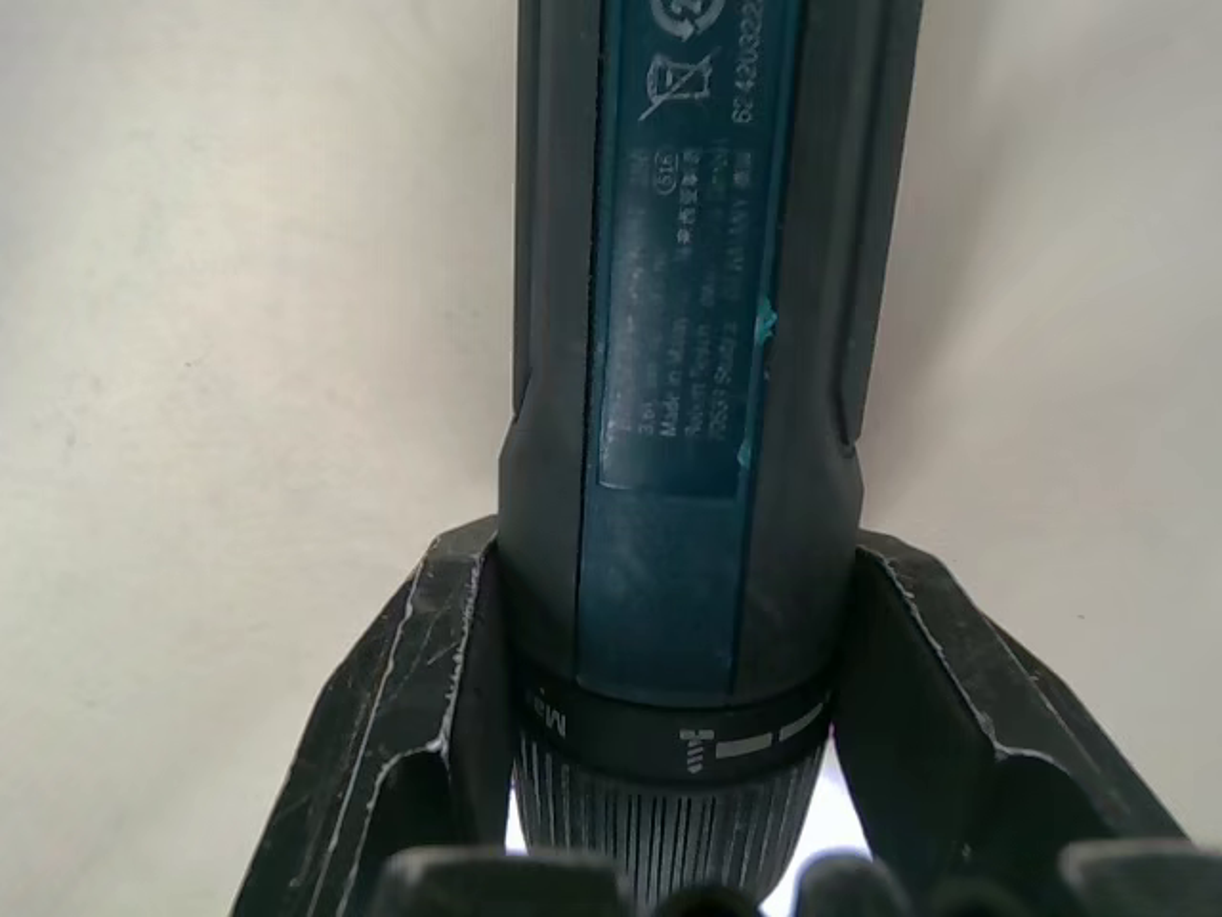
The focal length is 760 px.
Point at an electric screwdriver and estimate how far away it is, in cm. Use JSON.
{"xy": [711, 144], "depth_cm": 6.0}
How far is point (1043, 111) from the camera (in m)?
0.084
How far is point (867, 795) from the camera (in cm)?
7.9
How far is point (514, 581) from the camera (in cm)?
7.7
